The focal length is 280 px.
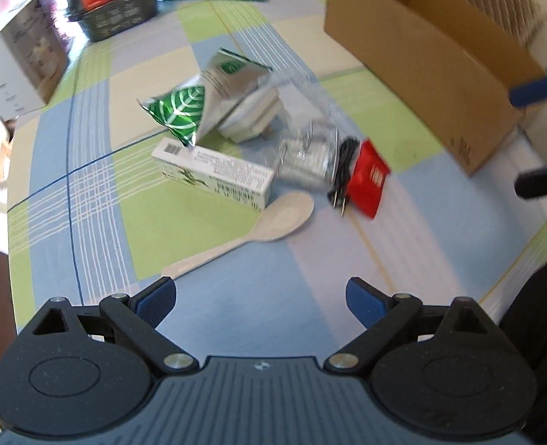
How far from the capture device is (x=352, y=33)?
0.342 metres

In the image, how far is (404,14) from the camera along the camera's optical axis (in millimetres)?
237

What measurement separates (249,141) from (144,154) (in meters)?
0.126

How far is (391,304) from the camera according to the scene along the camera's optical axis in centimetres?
9.9

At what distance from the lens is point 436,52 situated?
23.7cm

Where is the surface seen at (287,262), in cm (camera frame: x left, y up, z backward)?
(-1.3, -3.7, -25.6)

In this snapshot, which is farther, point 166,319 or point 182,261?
point 182,261

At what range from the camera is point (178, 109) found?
10.13 inches

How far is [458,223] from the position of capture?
0.269 meters

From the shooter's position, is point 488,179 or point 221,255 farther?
point 488,179

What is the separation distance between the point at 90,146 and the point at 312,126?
0.289 m

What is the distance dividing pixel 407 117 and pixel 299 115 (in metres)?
0.149

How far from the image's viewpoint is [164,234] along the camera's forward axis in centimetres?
26.6

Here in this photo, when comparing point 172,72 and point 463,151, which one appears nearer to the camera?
point 463,151

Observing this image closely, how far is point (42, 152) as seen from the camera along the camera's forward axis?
0.305 metres

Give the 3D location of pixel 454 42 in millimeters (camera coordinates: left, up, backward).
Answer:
(-194, 185, -205)

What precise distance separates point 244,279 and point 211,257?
3.7 centimetres
